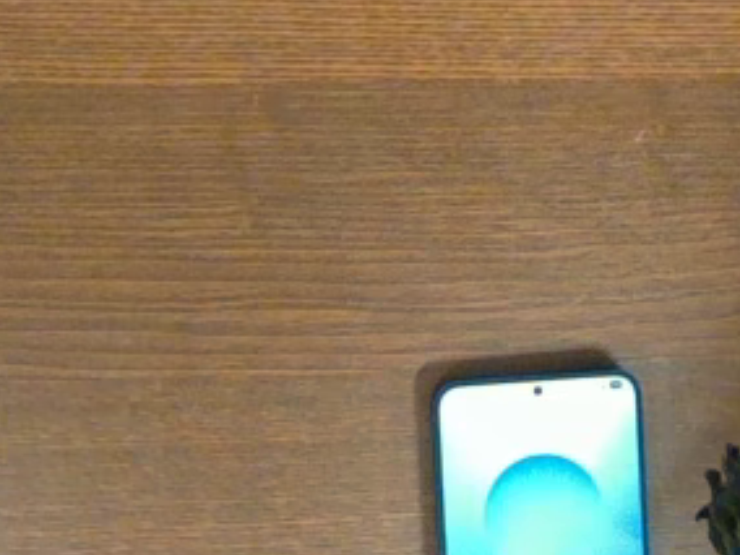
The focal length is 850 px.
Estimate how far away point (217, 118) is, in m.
0.303
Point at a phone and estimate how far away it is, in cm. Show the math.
Position in the image: (535, 433)
Opposite edges: (441, 520), (644, 509)
Size in the image = √((644 - 441)² + (520 - 509)²) = 203 px
Real size ≈ 7.4 cm
Distance = focal length × real size / size in the image = 850 × 7.4 / 203 = 31.0 cm
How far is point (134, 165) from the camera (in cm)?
30.0
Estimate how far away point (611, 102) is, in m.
0.315
